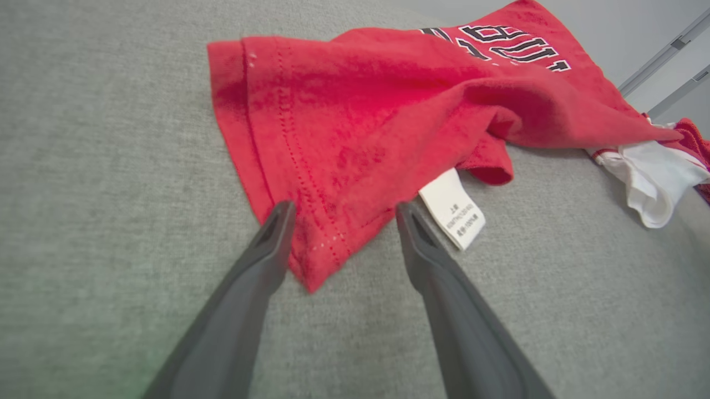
In three-dimensional space, how far apart are the surface at x=283, y=338 and the surface at x=487, y=238? Reply in plain English.
=> The distance is about 9.8 centimeters.
From the camera's point of view, which is nearer: the surface at x=60, y=284 or the surface at x=487, y=288? Reply in plain English.
=> Going with the surface at x=60, y=284.
I'm trying to tell which is farther from the camera, the surface at x=257, y=112 or the surface at x=283, y=338. Reply in plain English.
=> My answer is the surface at x=257, y=112.
